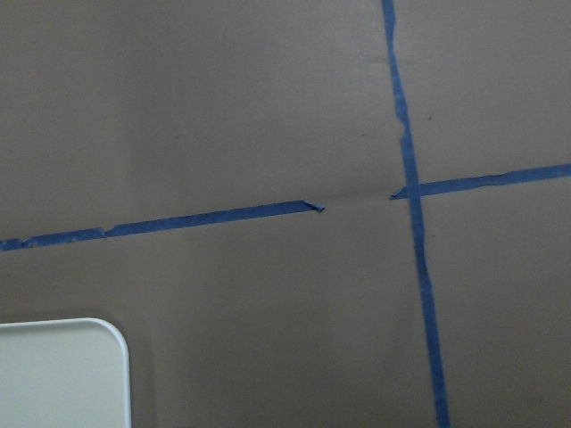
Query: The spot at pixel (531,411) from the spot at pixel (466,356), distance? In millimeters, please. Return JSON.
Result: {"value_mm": 62}
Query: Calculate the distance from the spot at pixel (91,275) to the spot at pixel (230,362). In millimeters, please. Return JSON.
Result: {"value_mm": 145}
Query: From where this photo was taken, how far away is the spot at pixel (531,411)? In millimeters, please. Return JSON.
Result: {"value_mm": 312}
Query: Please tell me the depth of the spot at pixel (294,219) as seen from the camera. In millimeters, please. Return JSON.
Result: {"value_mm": 345}
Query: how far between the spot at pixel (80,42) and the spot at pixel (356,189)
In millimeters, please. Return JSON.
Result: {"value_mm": 288}
